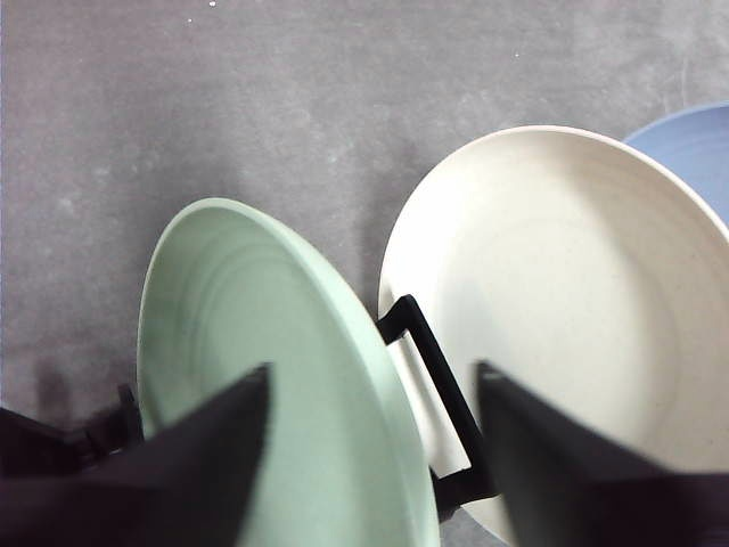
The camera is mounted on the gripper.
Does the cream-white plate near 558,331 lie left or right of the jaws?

right

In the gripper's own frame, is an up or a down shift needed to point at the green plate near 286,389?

down

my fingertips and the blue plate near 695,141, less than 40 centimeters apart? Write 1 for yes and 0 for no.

1

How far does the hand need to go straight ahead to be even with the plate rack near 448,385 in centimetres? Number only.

11.6

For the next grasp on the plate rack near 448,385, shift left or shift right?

right

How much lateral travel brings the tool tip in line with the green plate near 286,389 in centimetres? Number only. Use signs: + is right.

-3.2

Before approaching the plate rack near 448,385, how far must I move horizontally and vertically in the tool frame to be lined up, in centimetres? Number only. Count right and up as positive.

[3.9, -7.6]

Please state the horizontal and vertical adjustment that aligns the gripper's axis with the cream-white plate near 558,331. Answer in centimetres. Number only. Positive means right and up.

[8.9, -4.1]

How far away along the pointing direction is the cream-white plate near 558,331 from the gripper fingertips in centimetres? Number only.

10.9

